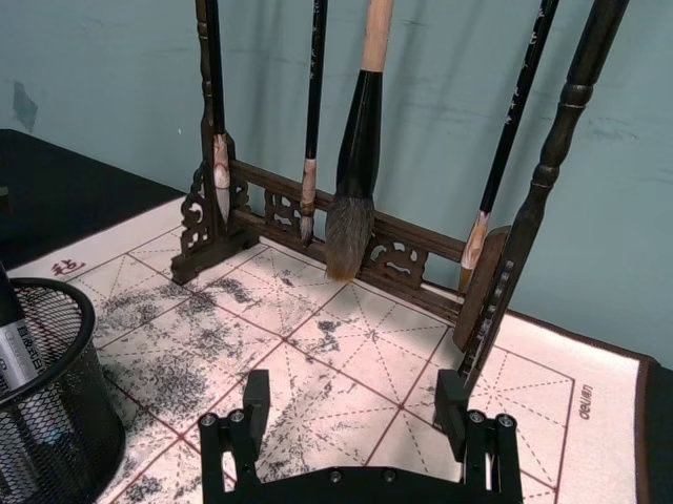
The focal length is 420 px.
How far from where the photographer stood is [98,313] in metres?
0.33

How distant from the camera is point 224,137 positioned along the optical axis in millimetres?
312

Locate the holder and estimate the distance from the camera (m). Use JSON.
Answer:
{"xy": [53, 424], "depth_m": 0.177}

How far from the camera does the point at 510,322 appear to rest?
0.35 metres

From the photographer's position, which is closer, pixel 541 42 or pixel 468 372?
pixel 541 42

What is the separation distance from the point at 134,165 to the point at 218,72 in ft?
1.08

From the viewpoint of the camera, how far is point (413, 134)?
35.8 cm

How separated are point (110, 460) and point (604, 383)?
332 millimetres

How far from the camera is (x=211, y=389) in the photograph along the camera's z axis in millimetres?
276

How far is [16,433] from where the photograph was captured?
0.17m

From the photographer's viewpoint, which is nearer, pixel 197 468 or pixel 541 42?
pixel 541 42

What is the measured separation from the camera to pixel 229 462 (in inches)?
9.25

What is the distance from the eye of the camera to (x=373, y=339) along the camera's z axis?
12.90 inches

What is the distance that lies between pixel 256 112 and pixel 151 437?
0.32 meters

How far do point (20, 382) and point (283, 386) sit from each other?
14.7cm

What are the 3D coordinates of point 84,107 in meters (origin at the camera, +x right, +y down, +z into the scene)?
(-0.340, -0.198, 0.559)

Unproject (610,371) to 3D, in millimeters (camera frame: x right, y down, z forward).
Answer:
(211, 91, 314)

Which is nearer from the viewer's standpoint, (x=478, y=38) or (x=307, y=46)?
(x=478, y=38)
